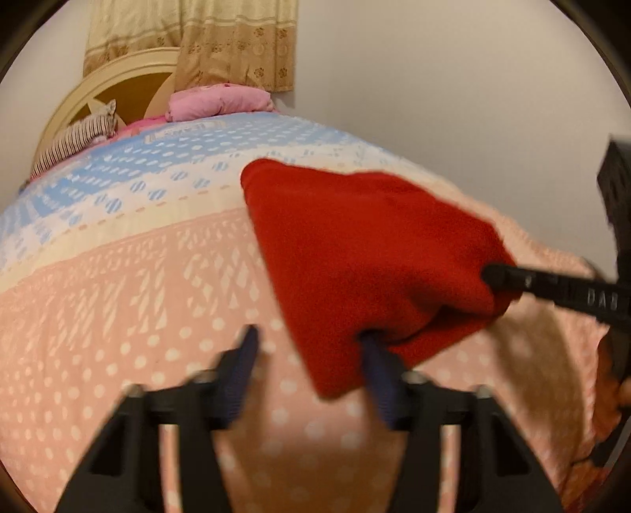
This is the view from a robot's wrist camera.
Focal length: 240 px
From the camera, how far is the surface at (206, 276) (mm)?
189
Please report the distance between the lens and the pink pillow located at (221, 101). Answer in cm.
90.1
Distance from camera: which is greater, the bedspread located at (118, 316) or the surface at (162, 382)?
bedspread located at (118, 316)
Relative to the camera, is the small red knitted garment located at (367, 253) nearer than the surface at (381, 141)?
yep
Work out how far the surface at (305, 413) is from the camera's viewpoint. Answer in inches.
4.6
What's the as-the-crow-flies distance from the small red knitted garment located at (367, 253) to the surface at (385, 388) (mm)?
74
